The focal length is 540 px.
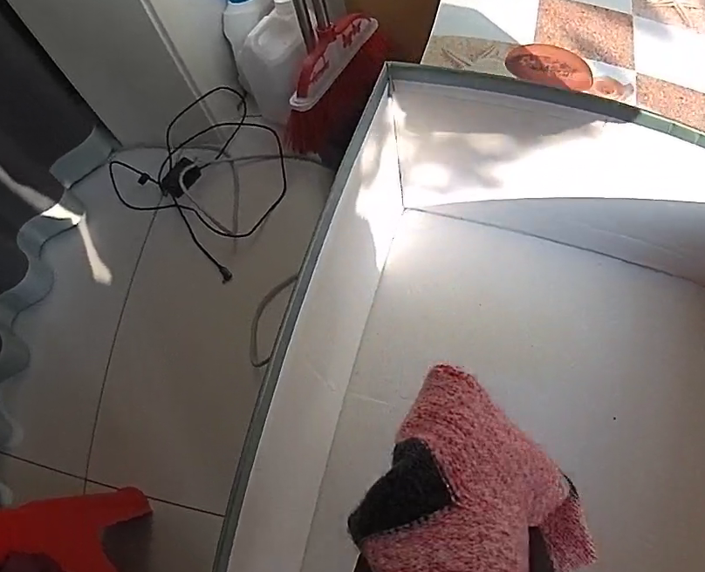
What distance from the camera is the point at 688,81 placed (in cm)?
27.9

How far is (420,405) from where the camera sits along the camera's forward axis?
0.313 feet

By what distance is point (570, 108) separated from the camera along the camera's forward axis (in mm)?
167

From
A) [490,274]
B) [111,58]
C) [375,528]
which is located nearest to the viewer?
[375,528]

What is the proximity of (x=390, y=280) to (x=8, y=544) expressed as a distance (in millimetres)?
511

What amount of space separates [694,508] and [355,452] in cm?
15.4

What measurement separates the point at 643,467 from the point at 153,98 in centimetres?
98.4

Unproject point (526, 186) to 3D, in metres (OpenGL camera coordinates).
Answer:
(0.071, 0.044, -0.216)

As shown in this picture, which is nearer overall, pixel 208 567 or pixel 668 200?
pixel 668 200

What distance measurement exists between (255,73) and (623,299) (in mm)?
835

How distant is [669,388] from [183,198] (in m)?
0.941

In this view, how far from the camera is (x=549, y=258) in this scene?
0.789ft

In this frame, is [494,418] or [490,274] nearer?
[494,418]

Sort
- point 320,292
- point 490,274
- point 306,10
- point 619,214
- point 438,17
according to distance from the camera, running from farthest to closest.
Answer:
point 306,10 > point 438,17 > point 490,274 > point 619,214 > point 320,292

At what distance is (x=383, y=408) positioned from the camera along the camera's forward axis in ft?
0.738

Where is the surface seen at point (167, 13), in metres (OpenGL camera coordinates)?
(-0.310, 0.451, -0.754)

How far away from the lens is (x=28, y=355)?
94.1 centimetres

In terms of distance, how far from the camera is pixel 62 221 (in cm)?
100.3

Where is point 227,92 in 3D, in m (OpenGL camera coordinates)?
(-0.248, 0.378, -0.973)

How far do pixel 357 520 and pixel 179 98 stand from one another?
96.7 centimetres

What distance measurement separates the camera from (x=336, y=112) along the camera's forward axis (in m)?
0.829

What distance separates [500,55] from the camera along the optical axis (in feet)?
0.980

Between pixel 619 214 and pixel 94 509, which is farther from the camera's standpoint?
pixel 94 509
